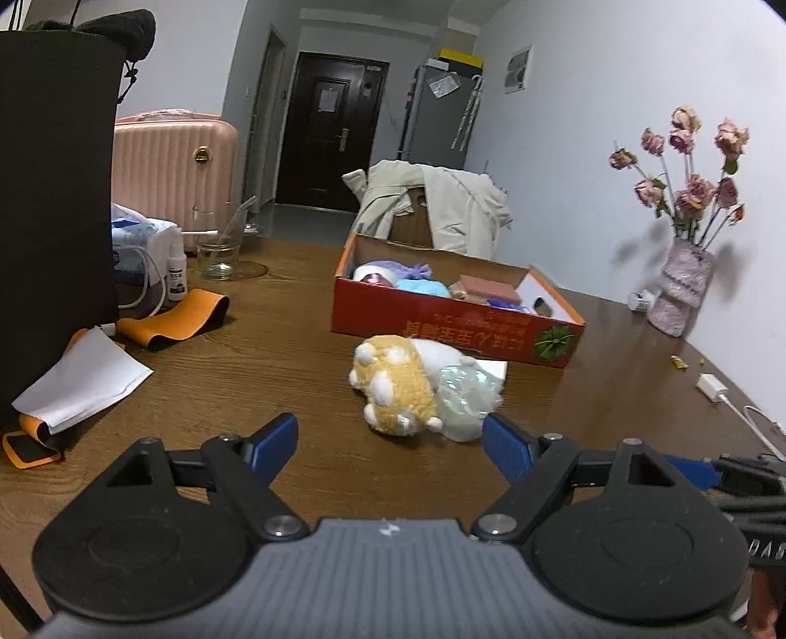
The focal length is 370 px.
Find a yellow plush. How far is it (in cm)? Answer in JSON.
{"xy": [388, 371], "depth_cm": 30.0}
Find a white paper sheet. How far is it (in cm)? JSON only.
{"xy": [97, 373], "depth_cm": 26.2}
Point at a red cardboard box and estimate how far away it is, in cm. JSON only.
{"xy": [364, 309], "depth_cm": 42.5}
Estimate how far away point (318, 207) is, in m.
4.642
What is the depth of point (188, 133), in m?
0.463
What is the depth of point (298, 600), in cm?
4.0
